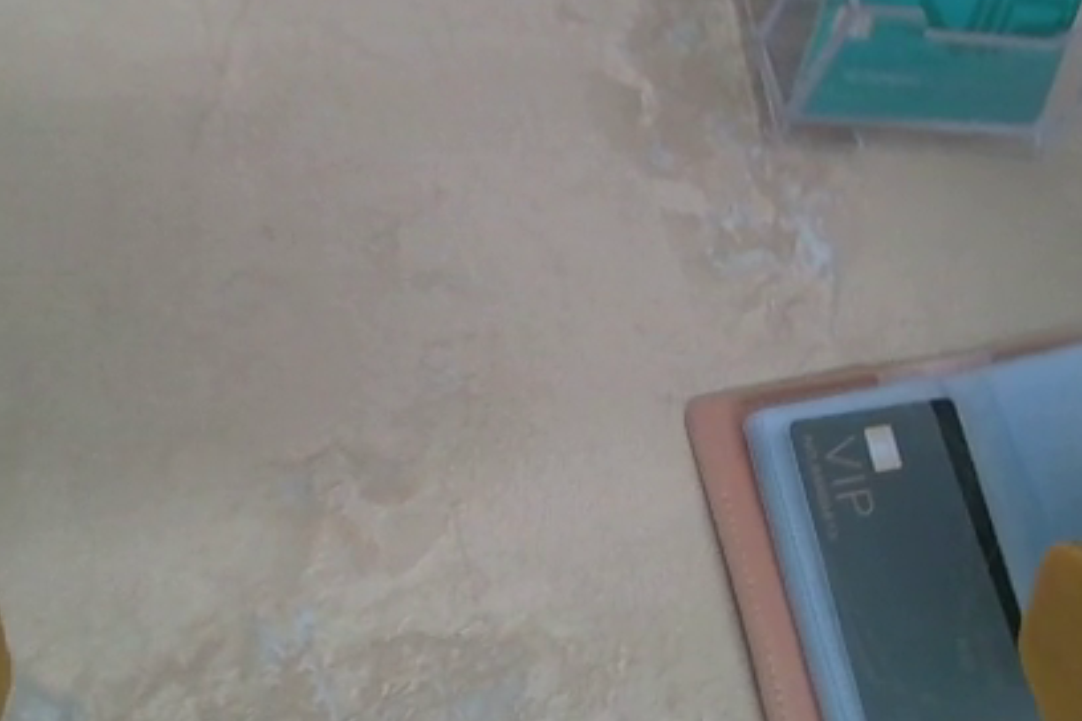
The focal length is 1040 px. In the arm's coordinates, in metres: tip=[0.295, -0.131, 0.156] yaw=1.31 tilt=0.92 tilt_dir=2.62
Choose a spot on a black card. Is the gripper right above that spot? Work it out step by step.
Black card: pixel (918, 584)
Where the gripper would land: (281, 647)
Error right in the image ≈ 0.154 m
Error up in the image ≈ 0.016 m
Image right, in the arm's axes = (cos(yaw), sin(yaw)) = (cos(1.31), sin(1.31)) = (0.258, 0.966)
Image up, in the arm's axes = (-sin(yaw), cos(yaw)) = (-0.966, 0.258)
Move = error right × image right + error up × image up = 0.154 × (0.258, 0.966) + 0.016 × (-0.966, 0.258) = (0.024, 0.153) m
New position = tip + move = (0.295, -0.131) + (0.024, 0.153) = (0.319, 0.022) m
Distance to move = √(0.024² + 0.153²) = 0.155 m
Lined up (within 0.02 m)? 0.155 ≥ 0.02, so no
